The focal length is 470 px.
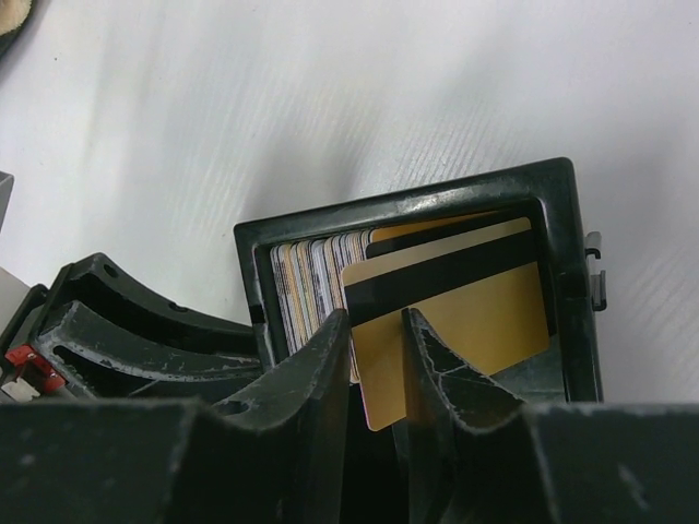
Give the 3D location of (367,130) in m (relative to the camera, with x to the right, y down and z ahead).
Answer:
(0.009, -0.064, 0.230)

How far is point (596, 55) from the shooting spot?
17.8cm

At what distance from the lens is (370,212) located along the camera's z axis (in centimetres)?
15.6

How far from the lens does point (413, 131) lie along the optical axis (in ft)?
0.717

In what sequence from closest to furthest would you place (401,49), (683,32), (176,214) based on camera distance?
(683,32) < (401,49) < (176,214)

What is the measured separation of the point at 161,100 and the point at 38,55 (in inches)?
4.79

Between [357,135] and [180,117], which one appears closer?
[357,135]

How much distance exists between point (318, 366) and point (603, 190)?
0.149 m

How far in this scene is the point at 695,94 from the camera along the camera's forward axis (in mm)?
164

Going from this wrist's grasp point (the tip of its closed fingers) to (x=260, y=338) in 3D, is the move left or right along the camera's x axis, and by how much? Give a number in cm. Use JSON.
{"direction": "left", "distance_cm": 4.2}

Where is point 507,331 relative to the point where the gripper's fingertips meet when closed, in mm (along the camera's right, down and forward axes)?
(41, 4, -6)

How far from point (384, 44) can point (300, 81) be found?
0.049 m

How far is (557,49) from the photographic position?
0.184 meters

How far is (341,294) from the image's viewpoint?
0.169 m

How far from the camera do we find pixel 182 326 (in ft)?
0.697

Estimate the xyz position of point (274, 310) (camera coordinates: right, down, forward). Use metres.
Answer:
(-0.028, 0.018, 0.182)

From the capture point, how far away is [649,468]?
0.030 m

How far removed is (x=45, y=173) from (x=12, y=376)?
0.821 ft

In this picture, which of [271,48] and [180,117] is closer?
[271,48]

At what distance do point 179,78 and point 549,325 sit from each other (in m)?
0.247

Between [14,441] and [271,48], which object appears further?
[271,48]

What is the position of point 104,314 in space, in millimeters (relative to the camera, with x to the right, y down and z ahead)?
(-102, 22, 202)

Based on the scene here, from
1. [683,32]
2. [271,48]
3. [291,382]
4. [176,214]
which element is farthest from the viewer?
[176,214]

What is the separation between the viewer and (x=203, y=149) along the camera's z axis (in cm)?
28.1

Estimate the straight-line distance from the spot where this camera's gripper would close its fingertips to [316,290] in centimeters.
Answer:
3.3

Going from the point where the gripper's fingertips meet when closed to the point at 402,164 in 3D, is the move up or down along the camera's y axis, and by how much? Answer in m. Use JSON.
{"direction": "up", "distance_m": 0.064}

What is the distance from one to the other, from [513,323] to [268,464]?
11.2 centimetres
